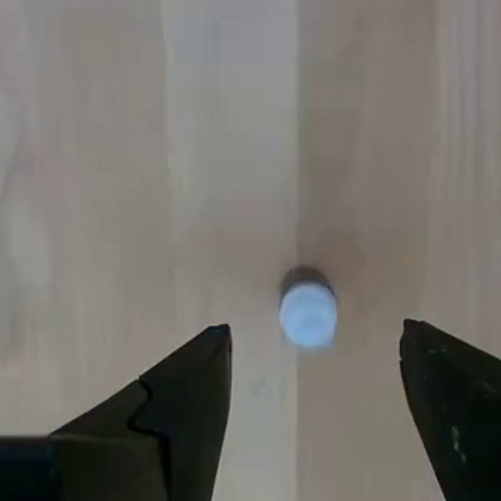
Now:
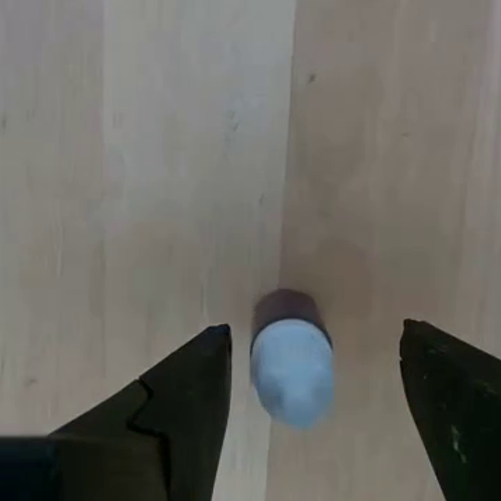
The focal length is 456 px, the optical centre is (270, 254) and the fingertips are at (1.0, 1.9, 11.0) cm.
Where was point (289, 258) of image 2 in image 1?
[303, 244]
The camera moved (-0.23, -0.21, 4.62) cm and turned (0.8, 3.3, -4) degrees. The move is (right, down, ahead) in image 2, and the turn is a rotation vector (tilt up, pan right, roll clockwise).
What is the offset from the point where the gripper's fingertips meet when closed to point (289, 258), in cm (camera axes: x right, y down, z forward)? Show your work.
Same point in image 1: (303, 244)
Lens distortion: small
Without the rotation = (303, 244) rotated by (-0.8, -3.3, 4) degrees = (277, 252)
Parallax in x = 277 - 289 = -12 px
Pixels from centre = 277 - 270 = 7 px
Depth = (focal length * move right - pixels from centre * move ahead) / parallax = (456 * (-0.23) - 7 * 4.62) / (-12) = (-104.88 - 32.34) / (-12) = -137.22 / (-12) = 11.4 cm
Right of the camera = (x - centre x) * depth / focal length = (289 - 270) * 11.4 / 456 = 0.5 cm
Down from the camera = (y - centre y) * depth / focal length = (258 - 254) * 11.4 / 456 = 0.1 cm
From the fingertips = (right, down, depth) - fingertips = (0.5, 0.1, 11.4) - (1.0, 1.9, 11.0) = (-0.5, -1.8, 0.4) cm
Between the fingers? maybe
